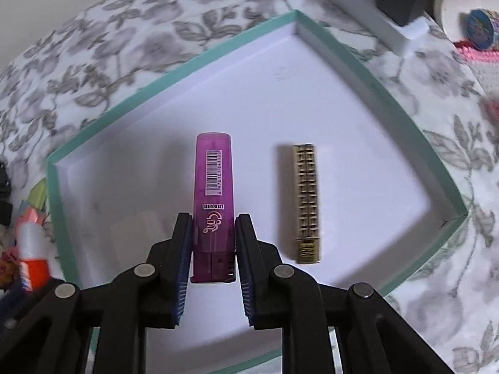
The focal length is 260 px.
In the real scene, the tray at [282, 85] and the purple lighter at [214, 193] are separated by 0.136 metres, point to point.
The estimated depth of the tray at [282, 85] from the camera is 0.217 metres.
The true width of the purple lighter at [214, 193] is 0.018 metres.
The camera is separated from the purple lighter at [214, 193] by 0.124 metres.
